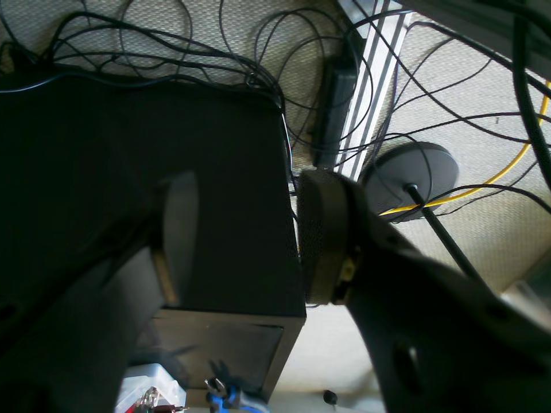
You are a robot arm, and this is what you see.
In the actual world, pixel (x=464, y=136) is how far from pixel (x=284, y=258) in millimetres? Leave out the unit.
645
What's the range from the camera to pixel (x=284, y=51) in millimetres? Leave out the unit.
597
What distance separates pixel (x=441, y=250) from pixel (x=284, y=51) in millimetres? Leave out the unit.
757
Given pixel (x=446, y=277) and pixel (x=340, y=320), return the one closer to the camera.
pixel (x=446, y=277)
Is pixel (x=336, y=347) less than 3000 mm away from where the picture was taken? Write 1 for yes and 0 for no.
1
What's the camera's distance to pixel (x=464, y=136) in millimetres? Leave out the unit.
741
depth from camera for pixel (x=441, y=250)
(Unit: millimetres) Leave out the unit.
986
